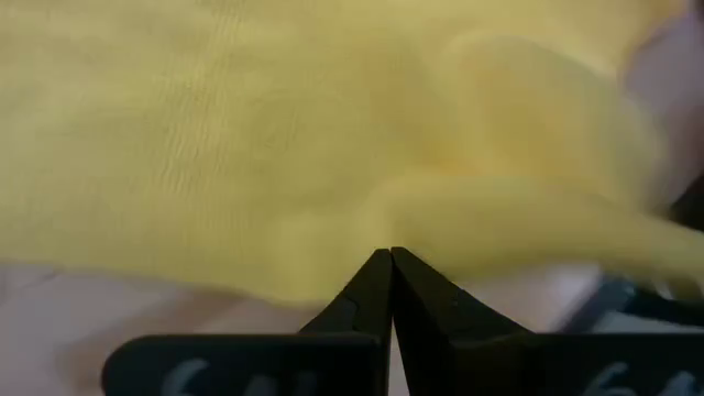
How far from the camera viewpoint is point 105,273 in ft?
0.327

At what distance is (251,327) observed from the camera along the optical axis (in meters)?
0.117

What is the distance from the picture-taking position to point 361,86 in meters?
0.141

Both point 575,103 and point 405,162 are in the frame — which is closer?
point 405,162

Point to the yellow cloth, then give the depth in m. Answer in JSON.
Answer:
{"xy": [275, 143], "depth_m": 0.124}

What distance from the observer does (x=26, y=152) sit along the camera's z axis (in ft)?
0.309

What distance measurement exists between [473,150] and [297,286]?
3.89 inches

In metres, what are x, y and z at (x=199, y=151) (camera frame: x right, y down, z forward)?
(-0.049, -0.016, 0.113)

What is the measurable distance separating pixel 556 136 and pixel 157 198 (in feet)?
0.621

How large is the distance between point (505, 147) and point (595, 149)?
0.080 m

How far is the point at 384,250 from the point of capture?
103 millimetres

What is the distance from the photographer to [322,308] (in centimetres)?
12.5

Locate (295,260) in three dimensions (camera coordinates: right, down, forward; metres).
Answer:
(-0.021, 0.020, 0.122)

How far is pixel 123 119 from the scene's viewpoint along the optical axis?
10.4 centimetres

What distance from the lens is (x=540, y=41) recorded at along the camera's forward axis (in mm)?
191

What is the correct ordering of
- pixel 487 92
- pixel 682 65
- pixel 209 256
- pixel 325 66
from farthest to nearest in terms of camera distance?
pixel 682 65 > pixel 487 92 > pixel 325 66 > pixel 209 256

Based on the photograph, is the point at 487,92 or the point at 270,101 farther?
the point at 487,92

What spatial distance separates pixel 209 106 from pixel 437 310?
0.095 meters
